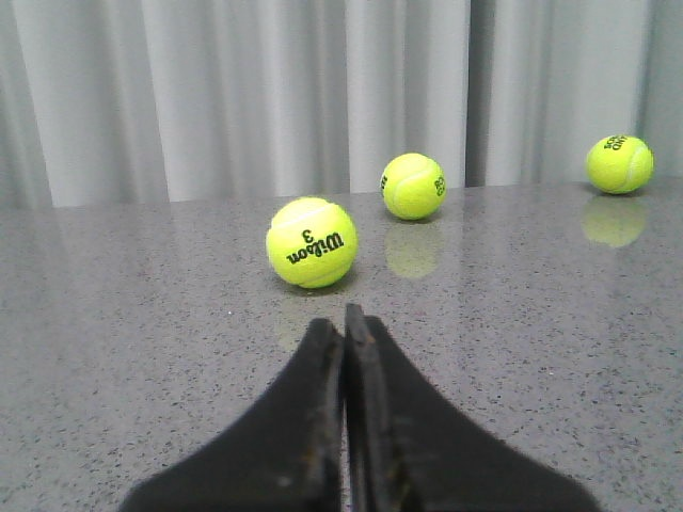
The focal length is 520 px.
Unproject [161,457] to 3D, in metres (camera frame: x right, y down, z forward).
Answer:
(-0.081, 0.100, 0.236)

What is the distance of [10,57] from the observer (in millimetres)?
611

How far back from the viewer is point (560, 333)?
0.32 metres

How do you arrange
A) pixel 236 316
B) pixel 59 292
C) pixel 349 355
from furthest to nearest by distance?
pixel 59 292
pixel 236 316
pixel 349 355

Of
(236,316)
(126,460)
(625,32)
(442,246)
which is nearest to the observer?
(126,460)

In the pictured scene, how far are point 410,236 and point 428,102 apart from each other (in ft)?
0.76

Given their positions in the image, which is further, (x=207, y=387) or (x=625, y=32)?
(x=625, y=32)

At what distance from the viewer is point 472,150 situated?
681 mm

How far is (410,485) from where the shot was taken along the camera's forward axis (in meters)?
0.06

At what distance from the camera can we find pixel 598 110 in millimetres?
655

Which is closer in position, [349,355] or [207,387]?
[349,355]

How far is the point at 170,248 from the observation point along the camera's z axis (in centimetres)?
50.3

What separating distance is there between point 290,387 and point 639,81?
68.7cm

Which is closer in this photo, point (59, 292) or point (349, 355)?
point (349, 355)

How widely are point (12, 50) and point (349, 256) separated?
0.50m

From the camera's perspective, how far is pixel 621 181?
0.57 metres

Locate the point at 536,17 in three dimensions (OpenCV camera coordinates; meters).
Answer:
(0.228, -0.253, 0.622)

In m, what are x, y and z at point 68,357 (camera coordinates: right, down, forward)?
(-0.167, 0.076, 0.321)

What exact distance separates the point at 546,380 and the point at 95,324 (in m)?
0.29

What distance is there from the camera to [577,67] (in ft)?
2.13

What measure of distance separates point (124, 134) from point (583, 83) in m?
0.57

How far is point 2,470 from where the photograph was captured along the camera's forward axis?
9.14 inches

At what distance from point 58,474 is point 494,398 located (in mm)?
204
